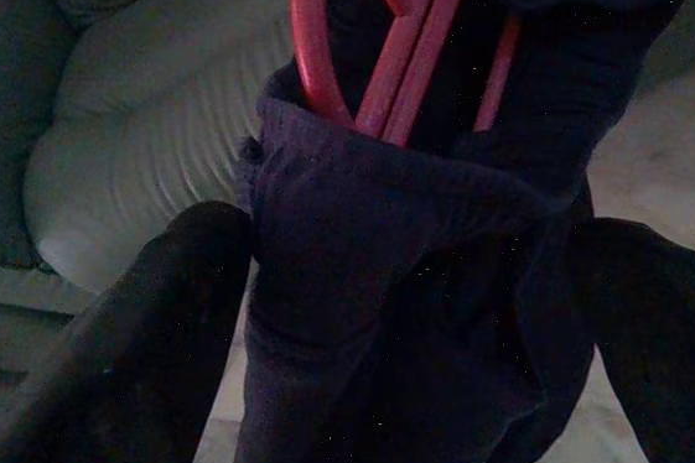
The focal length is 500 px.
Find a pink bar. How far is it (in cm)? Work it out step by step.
Position in the image: (503, 58)
Edges: (482, 130), (516, 15)
Size in pixels = sqrt((516 - 482)^2 + (130 - 15)^2) = 120 px
True size ≈ 2.7 cm
Distance = focal length * true size / size in pixels = 500 * 2.7 / 120 = 11.2 cm
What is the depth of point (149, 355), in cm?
6.0
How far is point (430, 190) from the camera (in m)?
0.078
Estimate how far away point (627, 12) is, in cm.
11.3
